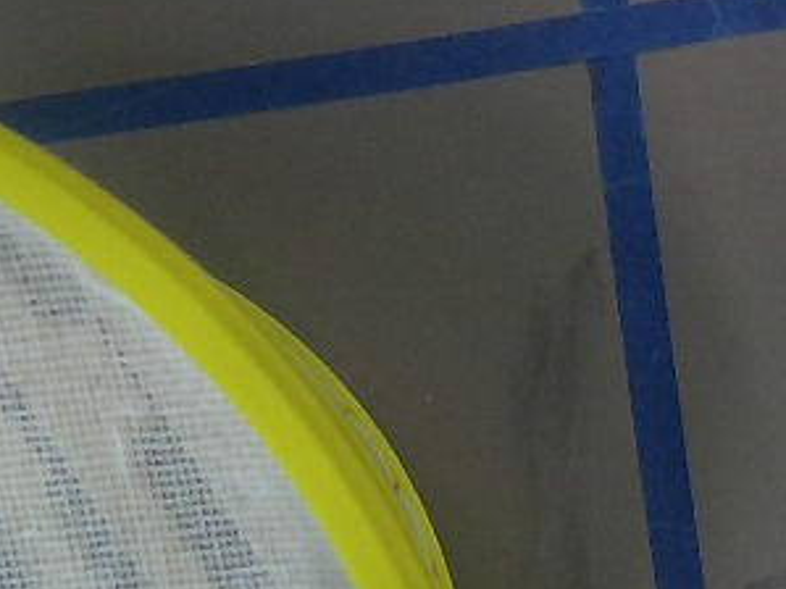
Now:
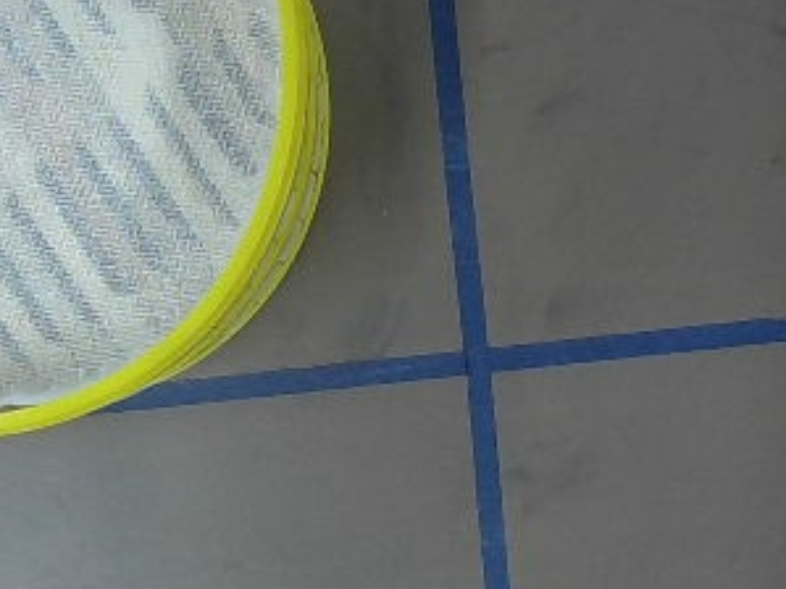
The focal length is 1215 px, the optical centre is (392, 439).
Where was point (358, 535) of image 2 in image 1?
out of view
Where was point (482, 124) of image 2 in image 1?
out of view
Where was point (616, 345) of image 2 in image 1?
out of view
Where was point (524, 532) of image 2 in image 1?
out of view
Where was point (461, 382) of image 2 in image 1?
out of view
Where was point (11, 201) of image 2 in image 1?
out of view
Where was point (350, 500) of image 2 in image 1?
out of view
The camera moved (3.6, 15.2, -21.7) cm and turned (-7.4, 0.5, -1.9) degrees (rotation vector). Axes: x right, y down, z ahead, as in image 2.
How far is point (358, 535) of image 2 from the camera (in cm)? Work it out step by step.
In image 1: out of view, so can't triangulate
Estimated depth ≈ 49.6 cm
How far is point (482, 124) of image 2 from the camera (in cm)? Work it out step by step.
In image 1: out of view, so can't triangulate
Estimated depth ≈ 47.3 cm
